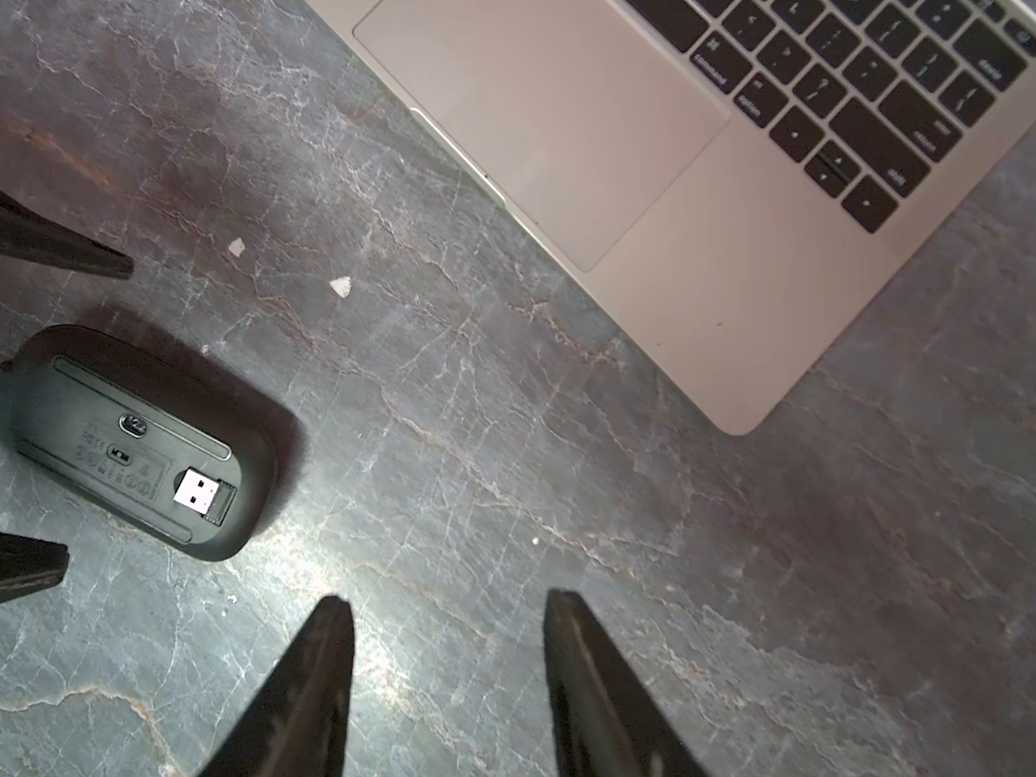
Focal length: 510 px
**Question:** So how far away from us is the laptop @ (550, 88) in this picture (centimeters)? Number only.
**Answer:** 21.1

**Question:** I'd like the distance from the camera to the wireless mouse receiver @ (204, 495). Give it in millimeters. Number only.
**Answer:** 188

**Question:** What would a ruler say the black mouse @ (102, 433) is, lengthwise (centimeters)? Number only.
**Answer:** 11.2

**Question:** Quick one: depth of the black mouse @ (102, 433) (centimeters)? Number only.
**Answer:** 19.0

